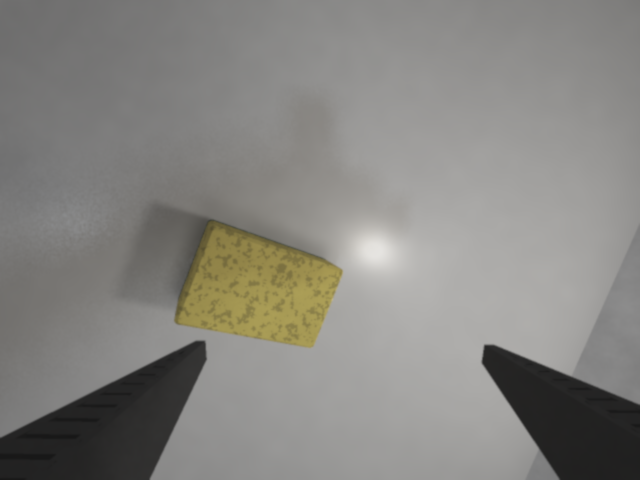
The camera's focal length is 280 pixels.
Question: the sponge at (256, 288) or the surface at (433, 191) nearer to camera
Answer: the sponge at (256, 288)

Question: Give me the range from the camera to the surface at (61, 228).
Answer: 6.0 inches

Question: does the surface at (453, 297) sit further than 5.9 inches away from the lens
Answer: yes

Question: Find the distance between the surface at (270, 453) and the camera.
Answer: 9.3 inches

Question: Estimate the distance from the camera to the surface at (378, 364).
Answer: 10.5 inches

